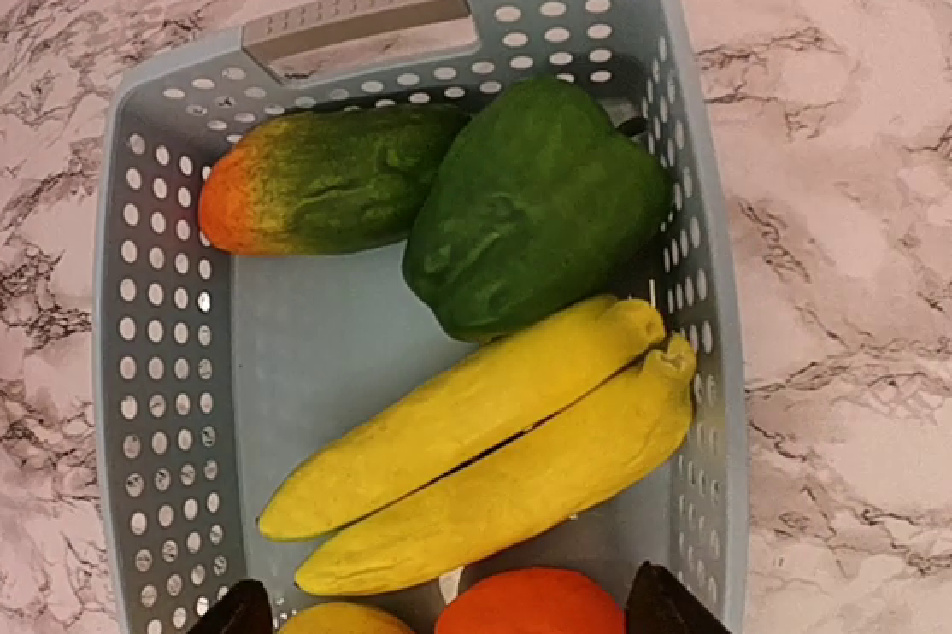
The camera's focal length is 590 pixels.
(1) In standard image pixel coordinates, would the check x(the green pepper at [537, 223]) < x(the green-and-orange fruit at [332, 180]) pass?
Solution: no
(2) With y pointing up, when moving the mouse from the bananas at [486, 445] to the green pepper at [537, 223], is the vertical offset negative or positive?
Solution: positive
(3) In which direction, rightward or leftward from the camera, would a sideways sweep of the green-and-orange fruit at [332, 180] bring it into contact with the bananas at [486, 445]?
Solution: rightward
